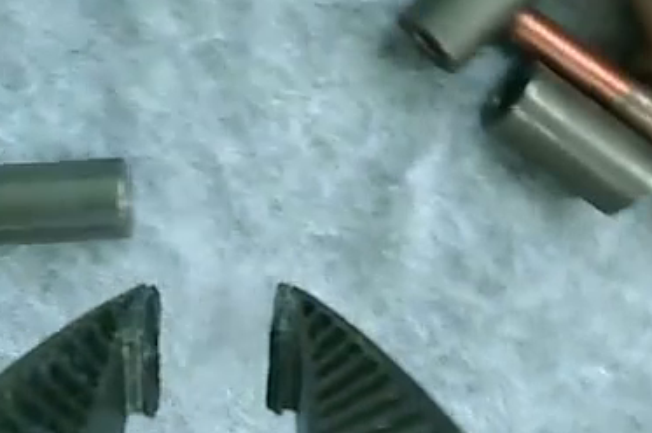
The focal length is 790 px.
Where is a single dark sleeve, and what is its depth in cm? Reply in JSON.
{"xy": [48, 199], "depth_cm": 16.7}
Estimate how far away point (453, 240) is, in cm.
17.8
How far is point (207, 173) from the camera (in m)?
0.177
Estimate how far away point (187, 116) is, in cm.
17.5
